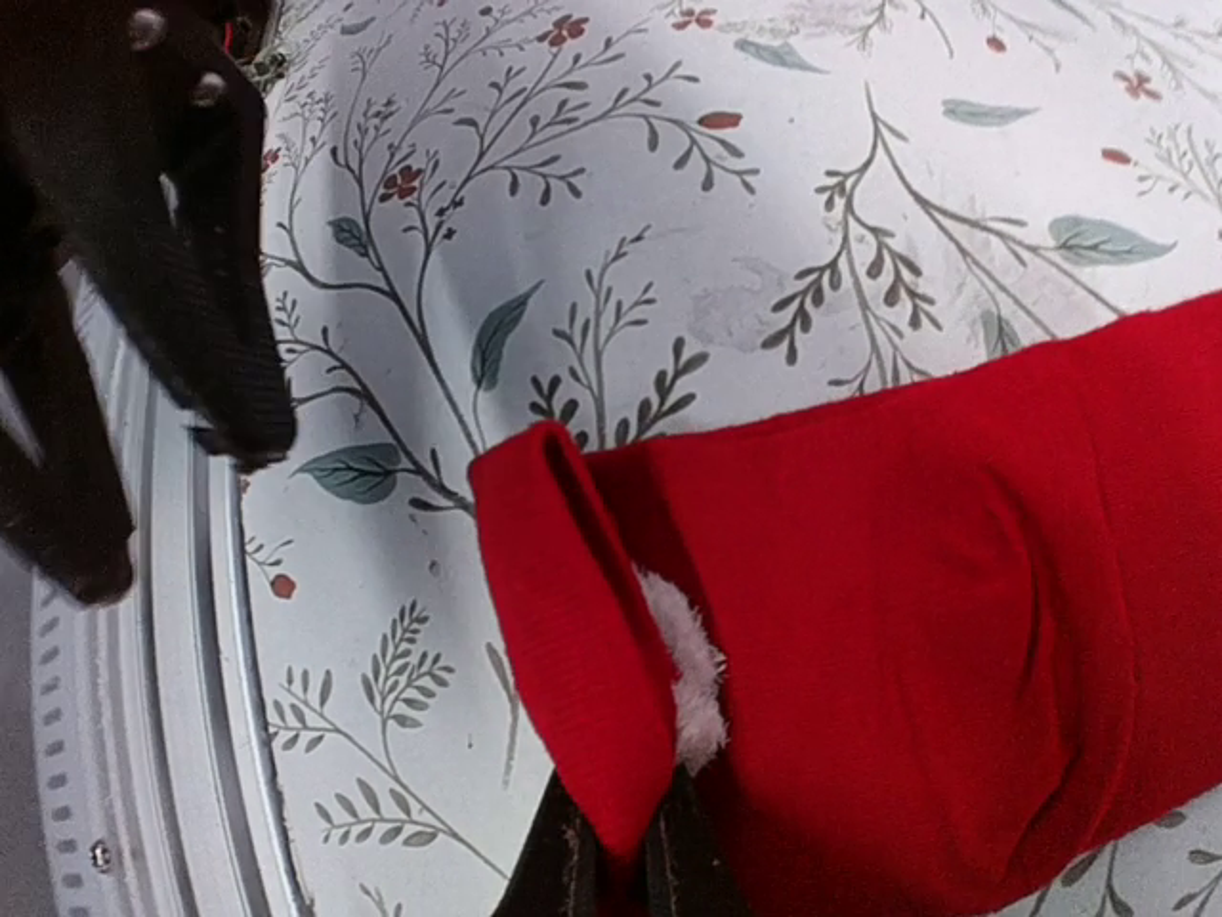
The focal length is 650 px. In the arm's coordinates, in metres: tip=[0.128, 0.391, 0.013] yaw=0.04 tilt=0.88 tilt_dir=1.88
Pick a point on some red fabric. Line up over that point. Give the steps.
Red fabric: pixel (951, 581)
Spot straight below the gripper: (636, 782)
Error right in the picture ≈ 0.053 m
Error up in the picture ≈ 0.028 m
Picture right, in the arm's axes = (cos(yaw), sin(yaw)) = (cos(0.04), sin(0.04)) = (0.999, 0.040)
Picture up, in the arm's axes = (-sin(yaw), cos(yaw)) = (-0.040, 0.999)
Move = error right × picture right + error up × picture up = 0.053 × (0.999, 0.040) + 0.028 × (-0.040, 0.999) = (0.052, 0.030) m
Target = tip + move = (0.128, 0.391) + (0.052, 0.030) = (0.180, 0.421) m
Distance to move = √(0.052² + 0.030²) = 0.060 m
Lined up to begin with (within 0.02 m)? 0.060 ≥ 0.02, so no
